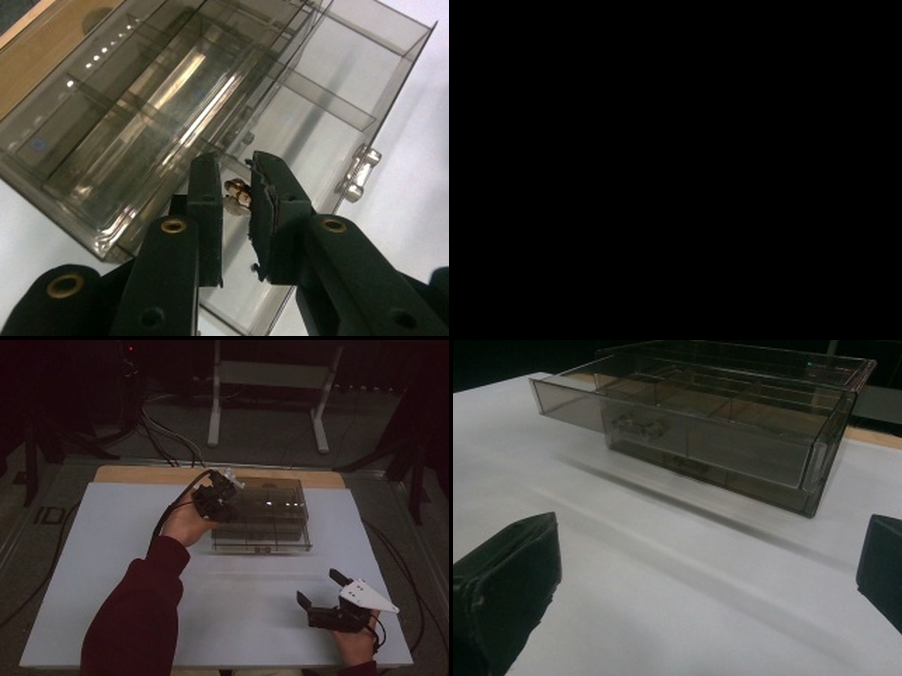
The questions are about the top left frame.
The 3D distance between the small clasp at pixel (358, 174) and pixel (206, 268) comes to 126 mm.
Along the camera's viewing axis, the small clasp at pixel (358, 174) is 177 mm out.
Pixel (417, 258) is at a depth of 246 mm.
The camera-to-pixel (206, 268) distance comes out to 83 mm.
